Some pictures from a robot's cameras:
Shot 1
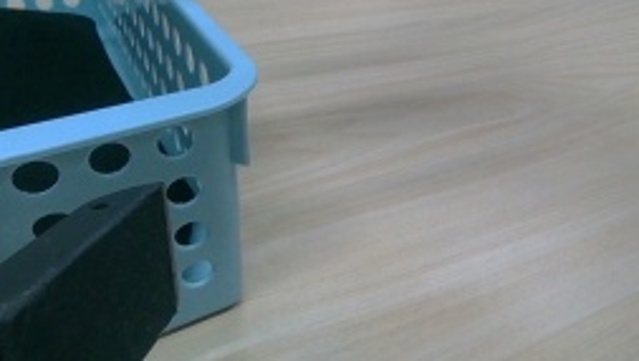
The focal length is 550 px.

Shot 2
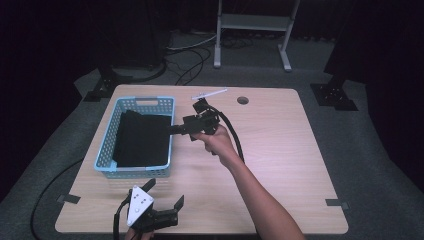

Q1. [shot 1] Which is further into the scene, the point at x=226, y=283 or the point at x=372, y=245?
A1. the point at x=372, y=245

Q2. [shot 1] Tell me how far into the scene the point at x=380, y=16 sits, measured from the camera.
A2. 42.1 centimetres

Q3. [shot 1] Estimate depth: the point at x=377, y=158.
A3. 26.1 centimetres

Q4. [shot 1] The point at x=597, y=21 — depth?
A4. 41.6 centimetres

